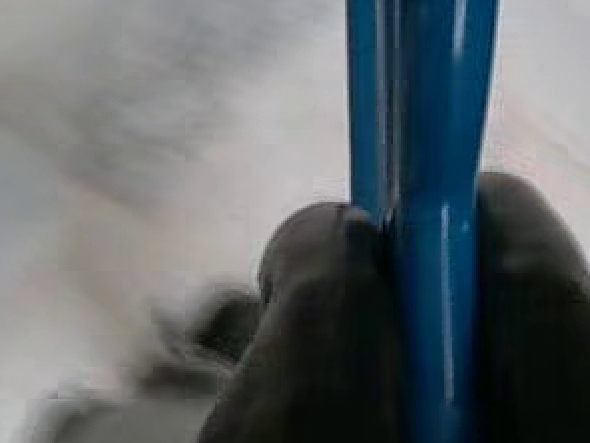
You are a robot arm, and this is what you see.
1. In this picture, how far from the camera is the surface at 467,286? Reply in plain English.
71 millimetres or so.
2. the depth at the surface at 463,306? Reply in plain English.
70 millimetres.
3. Find the distance between the surface at 106,302 and the camera. Reply in plain English.
Maybe 613 millimetres.
4. How far into the scene is the surface at 218,36, counting from the camera? Reply in plain English.
About 613 millimetres from the camera.
5. Distance of the surface at 198,254 from camera < 400 millimetres? (yes/no)
No
6. What is the depth value of the surface at 74,256? Reply in plain English.
Its depth is about 612 millimetres.
